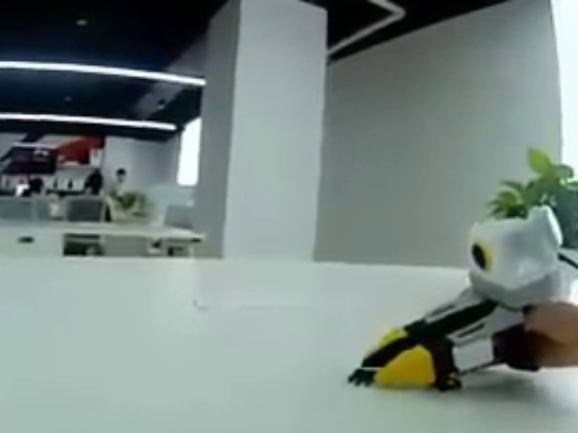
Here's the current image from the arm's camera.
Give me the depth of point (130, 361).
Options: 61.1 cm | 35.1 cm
35.1 cm
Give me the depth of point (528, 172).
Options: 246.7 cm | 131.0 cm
246.7 cm
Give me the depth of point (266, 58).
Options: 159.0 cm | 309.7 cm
309.7 cm
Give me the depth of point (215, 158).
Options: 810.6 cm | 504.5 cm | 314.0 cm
314.0 cm
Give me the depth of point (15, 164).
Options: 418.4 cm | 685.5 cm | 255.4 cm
418.4 cm
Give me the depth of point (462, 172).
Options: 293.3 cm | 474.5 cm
293.3 cm
